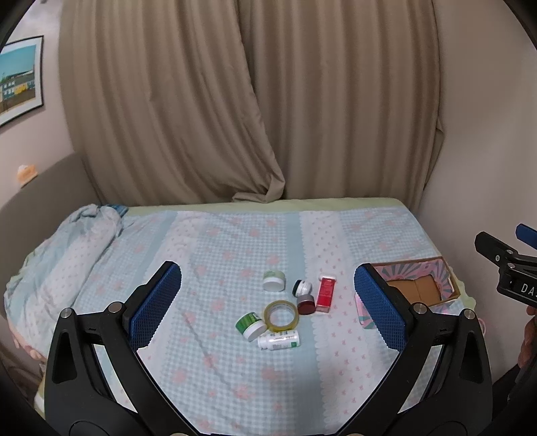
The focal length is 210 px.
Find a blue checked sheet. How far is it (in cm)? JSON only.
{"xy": [234, 248], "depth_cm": 75.0}
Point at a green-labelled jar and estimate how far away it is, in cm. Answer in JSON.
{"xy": [249, 326], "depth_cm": 47.0}
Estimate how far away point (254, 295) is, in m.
0.576
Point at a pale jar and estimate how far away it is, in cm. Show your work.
Pixel: (274, 281)
Edge pixels: (262, 280), (286, 280)
Size in the image = 286 - 262 = 24 px
True size ≈ 7.0 cm
Distance from the camera = focal length * true size / size in the image = 210 * 7.0 / 24 = 61.2 cm
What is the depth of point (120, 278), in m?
0.610
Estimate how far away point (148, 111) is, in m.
0.861
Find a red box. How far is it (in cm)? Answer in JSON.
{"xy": [326, 294], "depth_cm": 53.6}
